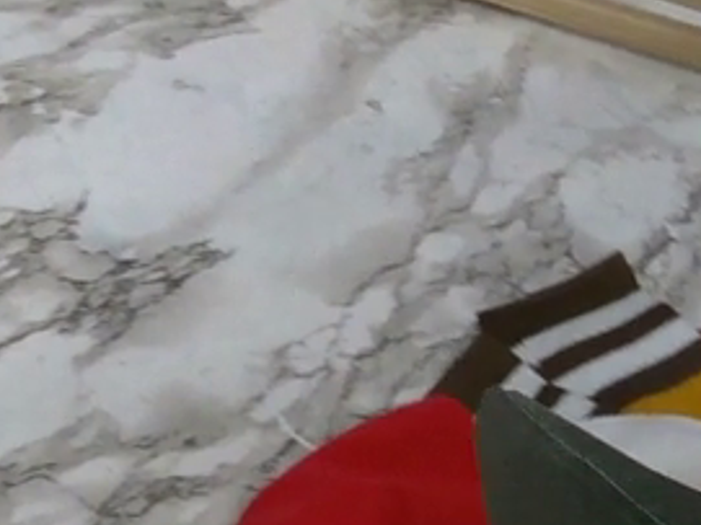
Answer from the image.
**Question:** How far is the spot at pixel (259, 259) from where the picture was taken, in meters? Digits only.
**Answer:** 0.373

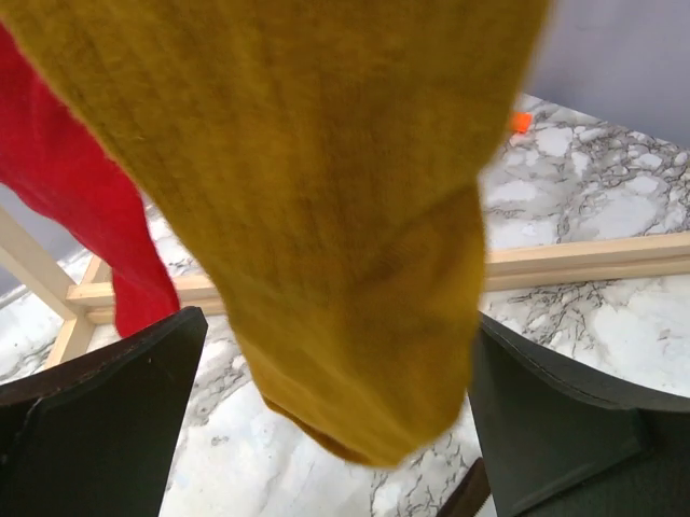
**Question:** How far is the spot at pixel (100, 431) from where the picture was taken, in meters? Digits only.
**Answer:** 0.087

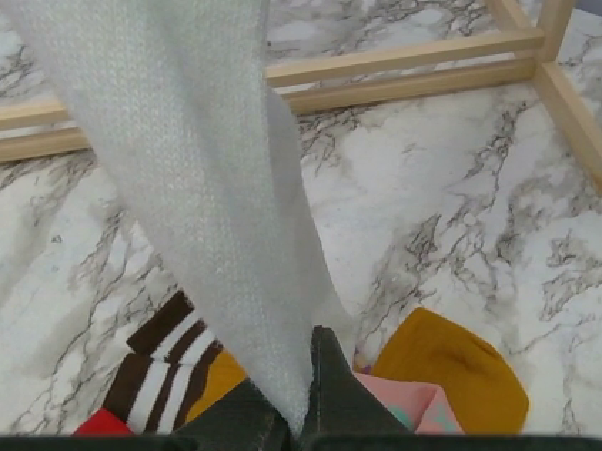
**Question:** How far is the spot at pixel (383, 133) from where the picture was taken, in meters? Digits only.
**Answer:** 0.440

